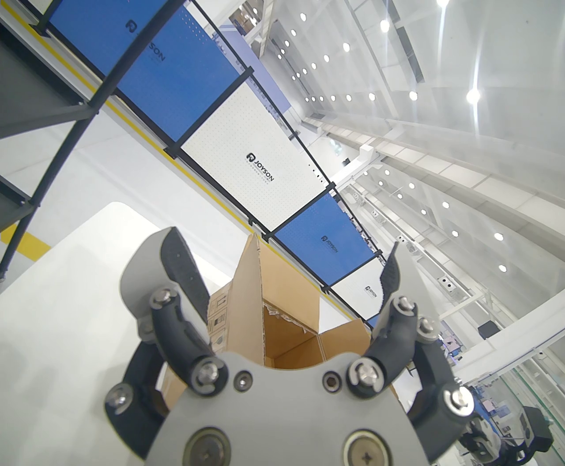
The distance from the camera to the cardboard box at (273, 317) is 48.0 centimeters.
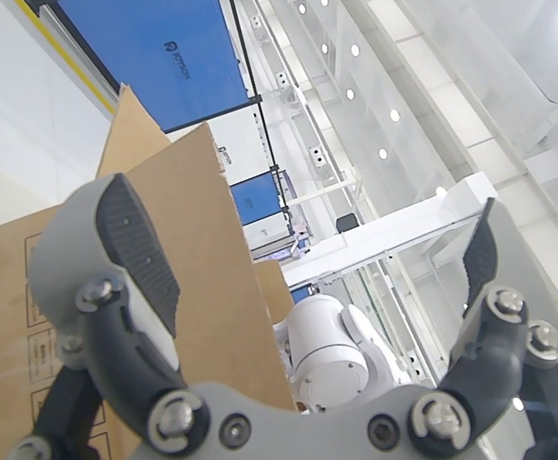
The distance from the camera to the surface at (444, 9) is 634.5 centimeters.
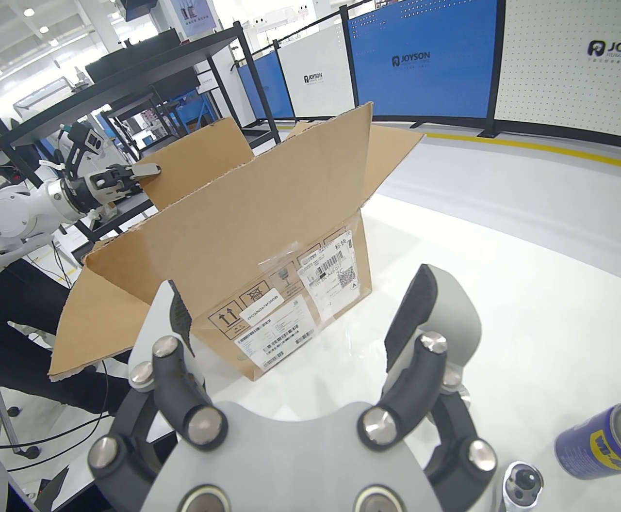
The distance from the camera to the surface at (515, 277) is 32.0 centimeters.
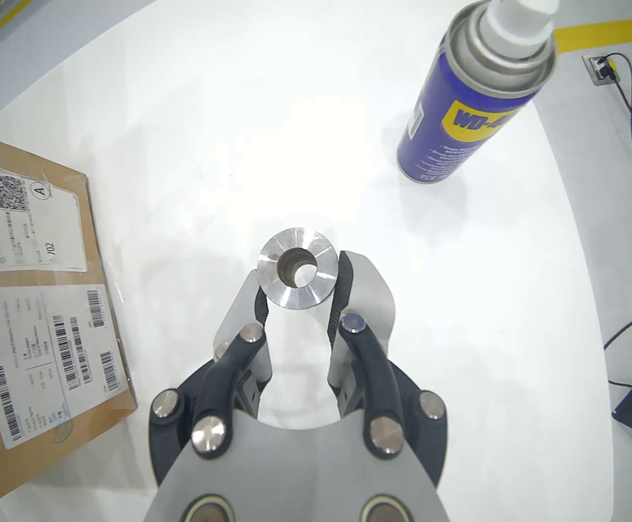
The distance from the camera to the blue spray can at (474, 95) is 8.3 centimeters.
